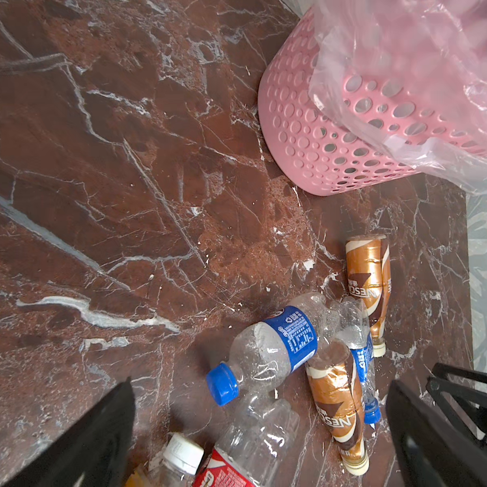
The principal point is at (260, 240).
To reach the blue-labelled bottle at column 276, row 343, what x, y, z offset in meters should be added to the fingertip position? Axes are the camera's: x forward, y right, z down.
[0.169, 0.016, 0.040]
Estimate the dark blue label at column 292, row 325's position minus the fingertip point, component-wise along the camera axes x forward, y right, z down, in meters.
[0.187, 0.034, 0.029]
